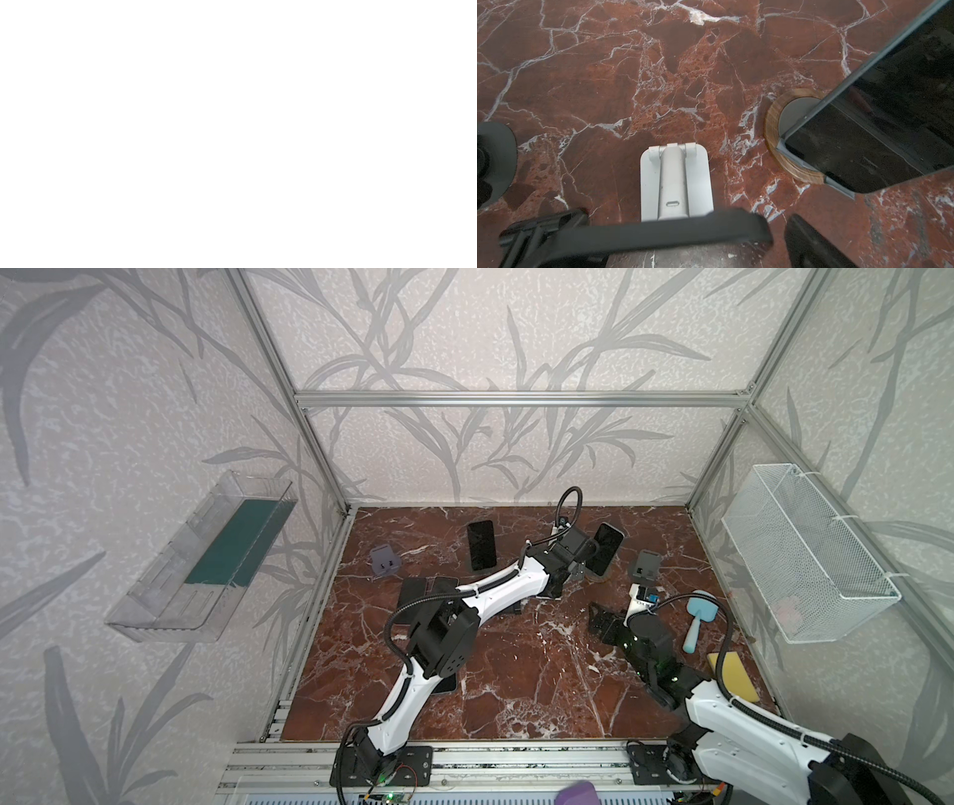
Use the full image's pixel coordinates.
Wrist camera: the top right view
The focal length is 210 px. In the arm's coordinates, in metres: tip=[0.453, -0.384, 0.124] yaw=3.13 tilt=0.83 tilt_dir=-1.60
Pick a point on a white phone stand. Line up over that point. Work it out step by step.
White phone stand: pixel (677, 181)
Where the gripper would land: (685, 229)
Error right in the picture ≈ -0.005 m
Error up in the picture ≈ 0.022 m
Picture right, in the arm's axes = (cos(yaw), sin(yaw)) = (cos(3.13), sin(3.13)) = (-1.000, 0.012)
Picture up, in the arm's axes = (-sin(yaw), cos(yaw)) = (-0.012, -1.000)
Move = error right * picture right + error up * picture up = -0.005 * (-1.000, 0.012) + 0.022 * (-0.012, -1.000) = (0.005, -0.022) m
New position = tip + move = (0.453, -0.384) + (0.005, -0.022) = (0.458, -0.406) m
Distance to move = sqrt(0.005^2 + (-0.022)^2) = 0.023 m
Lined up to begin with (within 0.02 m)? 0.023 >= 0.02, so no
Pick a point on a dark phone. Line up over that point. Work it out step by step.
Dark phone: pixel (649, 232)
Where the gripper would land: (685, 229)
Error right in the picture ≈ -0.011 m
Error up in the picture ≈ 0.005 m
Picture right, in the arm's axes = (cos(yaw), sin(yaw)) = (cos(3.13), sin(3.13)) = (-1.000, 0.012)
Picture up, in the arm's axes = (-sin(yaw), cos(yaw)) = (-0.012, -1.000)
Move = error right * picture right + error up * picture up = -0.011 * (-1.000, 0.012) + 0.005 * (-0.012, -1.000) = (0.011, -0.005) m
New position = tip + move = (0.453, -0.384) + (0.011, -0.005) = (0.464, -0.389) m
Distance to move = sqrt(0.011^2 + (-0.005)^2) = 0.012 m
Lined up to begin with (within 0.02 m)? 0.012 < 0.02, so yes
